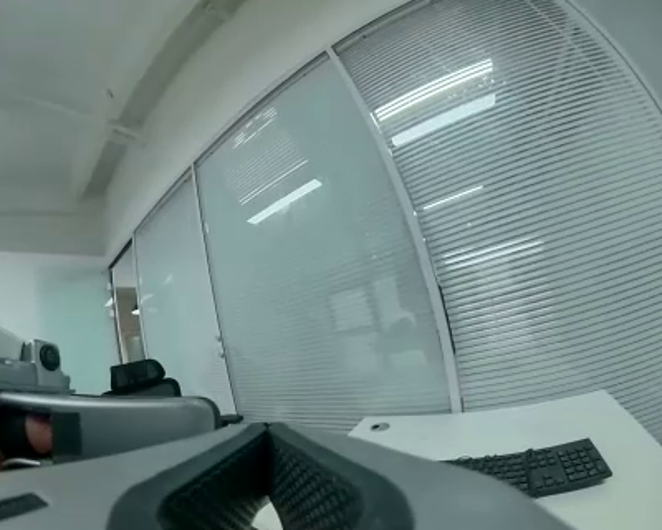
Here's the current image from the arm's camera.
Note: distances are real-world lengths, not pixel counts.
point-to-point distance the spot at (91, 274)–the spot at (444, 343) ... 317 centimeters.
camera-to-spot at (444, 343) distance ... 75 centimeters.
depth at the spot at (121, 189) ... 198 centimeters.
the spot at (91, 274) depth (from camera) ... 195 centimeters.
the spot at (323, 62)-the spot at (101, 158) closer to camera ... The spot at (323, 62).
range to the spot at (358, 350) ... 90 centimeters.
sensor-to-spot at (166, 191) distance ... 150 centimeters.
